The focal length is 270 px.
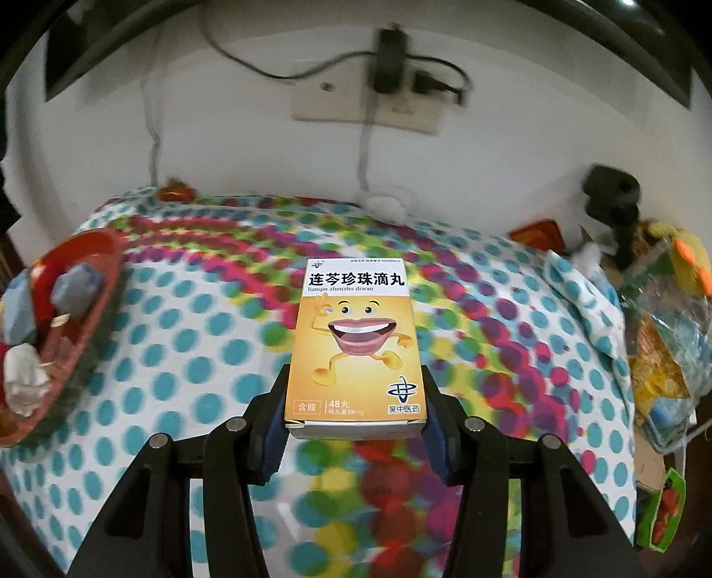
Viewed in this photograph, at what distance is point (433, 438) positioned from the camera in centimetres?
8.2

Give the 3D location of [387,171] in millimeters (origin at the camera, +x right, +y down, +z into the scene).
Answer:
(45, -179, 344)

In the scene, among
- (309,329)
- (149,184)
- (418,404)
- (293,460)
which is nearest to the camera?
(418,404)

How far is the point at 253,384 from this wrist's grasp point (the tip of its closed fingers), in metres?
0.105

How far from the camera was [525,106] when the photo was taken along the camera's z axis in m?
0.227

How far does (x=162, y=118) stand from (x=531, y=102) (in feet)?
1.832

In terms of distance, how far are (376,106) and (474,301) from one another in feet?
0.867

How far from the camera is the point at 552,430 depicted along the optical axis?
0.182m

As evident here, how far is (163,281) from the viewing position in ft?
0.856

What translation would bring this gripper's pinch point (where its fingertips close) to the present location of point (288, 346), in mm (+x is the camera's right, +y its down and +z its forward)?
(-55, 0, 91)

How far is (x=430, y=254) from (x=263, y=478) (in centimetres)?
30.8

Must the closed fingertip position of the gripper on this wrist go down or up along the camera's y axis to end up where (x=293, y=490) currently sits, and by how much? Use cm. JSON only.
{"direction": "down", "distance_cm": 8.6}

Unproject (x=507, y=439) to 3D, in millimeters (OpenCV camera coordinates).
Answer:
(50, 44, 71)

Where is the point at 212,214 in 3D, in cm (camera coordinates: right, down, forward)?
(-21.3, -13.3, 36.0)

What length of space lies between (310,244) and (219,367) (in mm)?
178

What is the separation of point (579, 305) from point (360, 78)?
15.52 inches

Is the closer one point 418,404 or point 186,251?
point 418,404

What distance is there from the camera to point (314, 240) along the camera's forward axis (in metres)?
0.323

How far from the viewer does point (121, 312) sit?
0.728 ft

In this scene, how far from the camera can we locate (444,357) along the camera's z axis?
0.764 ft

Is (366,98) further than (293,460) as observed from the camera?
Yes

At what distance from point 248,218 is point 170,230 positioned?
0.129 meters

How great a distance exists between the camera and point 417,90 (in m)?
0.252

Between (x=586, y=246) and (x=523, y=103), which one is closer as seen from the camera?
(x=523, y=103)

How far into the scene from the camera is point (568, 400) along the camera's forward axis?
0.660ft

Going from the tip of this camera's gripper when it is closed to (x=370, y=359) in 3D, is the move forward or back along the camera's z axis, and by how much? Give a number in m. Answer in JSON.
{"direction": "back", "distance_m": 0.022}

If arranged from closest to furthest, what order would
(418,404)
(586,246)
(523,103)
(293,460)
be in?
(418,404)
(293,460)
(523,103)
(586,246)
